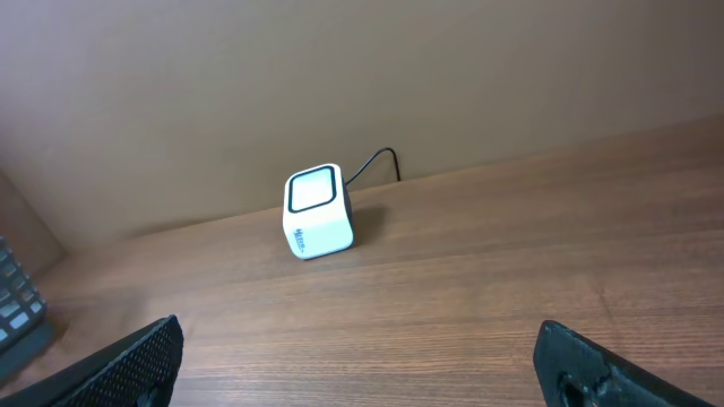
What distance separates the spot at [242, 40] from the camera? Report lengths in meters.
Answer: 0.579 meters.
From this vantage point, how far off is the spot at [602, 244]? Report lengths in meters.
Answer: 0.355 meters.
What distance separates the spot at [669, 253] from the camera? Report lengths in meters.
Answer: 0.320 meters.
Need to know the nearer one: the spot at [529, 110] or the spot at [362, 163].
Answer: The spot at [529, 110].
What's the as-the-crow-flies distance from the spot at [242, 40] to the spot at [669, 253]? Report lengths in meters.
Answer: 0.607 meters.
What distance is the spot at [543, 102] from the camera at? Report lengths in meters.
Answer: 0.531 meters.
